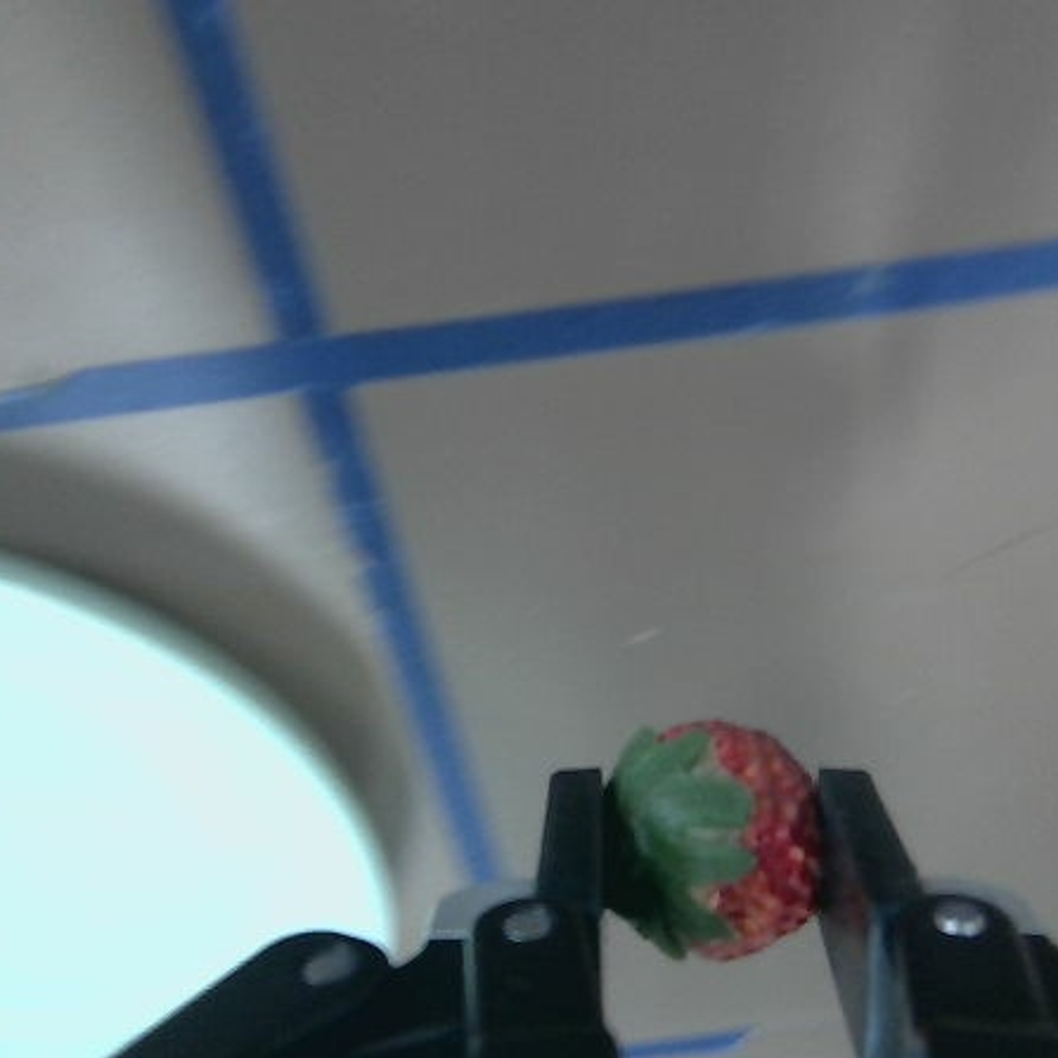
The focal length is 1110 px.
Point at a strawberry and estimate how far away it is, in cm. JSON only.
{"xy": [713, 827], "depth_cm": 13.9}
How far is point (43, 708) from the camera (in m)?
0.227
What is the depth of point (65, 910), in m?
0.264
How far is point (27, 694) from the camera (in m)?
0.224
